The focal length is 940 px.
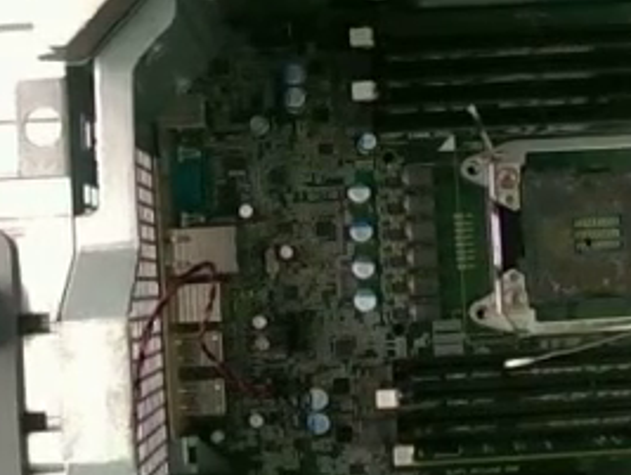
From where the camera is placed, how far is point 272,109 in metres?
0.366

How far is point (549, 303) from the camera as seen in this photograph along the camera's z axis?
0.358m

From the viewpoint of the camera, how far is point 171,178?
1.150ft

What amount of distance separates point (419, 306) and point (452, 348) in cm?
2.2

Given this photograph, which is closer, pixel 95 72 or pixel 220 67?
pixel 95 72

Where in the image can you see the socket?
(596,235)

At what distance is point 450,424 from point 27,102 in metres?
0.201

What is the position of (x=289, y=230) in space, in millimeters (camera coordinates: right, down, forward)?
(-10, -3, 363)

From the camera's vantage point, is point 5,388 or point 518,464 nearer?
point 518,464

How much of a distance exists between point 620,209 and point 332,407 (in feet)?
0.442

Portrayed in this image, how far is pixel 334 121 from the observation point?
1.192 ft

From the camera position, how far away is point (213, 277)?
0.335 m

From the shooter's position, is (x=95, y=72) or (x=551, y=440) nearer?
(x=95, y=72)

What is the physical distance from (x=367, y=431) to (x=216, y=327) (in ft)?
0.231

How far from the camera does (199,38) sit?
0.286 meters

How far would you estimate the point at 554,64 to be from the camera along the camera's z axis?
1.186 feet

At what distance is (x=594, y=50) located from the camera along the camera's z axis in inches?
14.23

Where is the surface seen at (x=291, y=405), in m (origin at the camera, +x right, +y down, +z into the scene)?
(-0.009, 0.064, 0.359)
